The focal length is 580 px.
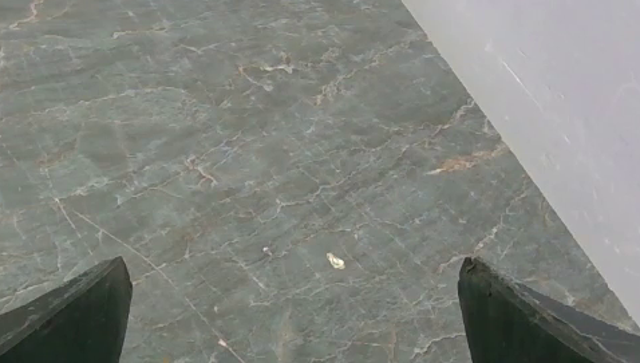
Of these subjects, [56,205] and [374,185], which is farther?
[374,185]

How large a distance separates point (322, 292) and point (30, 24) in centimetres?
24.3

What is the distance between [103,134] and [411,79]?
20.8 centimetres

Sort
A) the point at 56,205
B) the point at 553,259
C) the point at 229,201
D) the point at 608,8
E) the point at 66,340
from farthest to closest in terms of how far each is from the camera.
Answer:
the point at 608,8 > the point at 553,259 > the point at 229,201 > the point at 56,205 > the point at 66,340

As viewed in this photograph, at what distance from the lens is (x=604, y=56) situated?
0.346 meters

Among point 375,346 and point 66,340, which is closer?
point 66,340

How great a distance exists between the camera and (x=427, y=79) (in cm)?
40.6

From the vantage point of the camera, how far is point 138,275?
0.251m

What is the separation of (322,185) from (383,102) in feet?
0.298

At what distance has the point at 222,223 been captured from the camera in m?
0.281

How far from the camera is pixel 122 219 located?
26.9 centimetres

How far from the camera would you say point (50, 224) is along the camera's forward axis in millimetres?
258

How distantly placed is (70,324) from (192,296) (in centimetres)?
14.5

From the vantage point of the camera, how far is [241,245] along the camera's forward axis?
275 millimetres

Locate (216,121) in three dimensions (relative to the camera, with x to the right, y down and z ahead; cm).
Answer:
(-5.9, -3.4, 32.8)

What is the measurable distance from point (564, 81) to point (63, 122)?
11.82 inches

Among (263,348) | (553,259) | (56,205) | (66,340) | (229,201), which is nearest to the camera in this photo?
(66,340)

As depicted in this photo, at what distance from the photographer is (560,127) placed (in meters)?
0.380

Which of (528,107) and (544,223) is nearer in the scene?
(544,223)

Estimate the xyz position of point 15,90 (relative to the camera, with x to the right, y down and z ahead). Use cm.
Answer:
(-16.5, -4.9, 30.7)

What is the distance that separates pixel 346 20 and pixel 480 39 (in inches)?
3.95

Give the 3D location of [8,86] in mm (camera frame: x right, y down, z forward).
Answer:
(-169, -51, 308)

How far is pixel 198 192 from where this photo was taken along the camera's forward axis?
0.952 ft
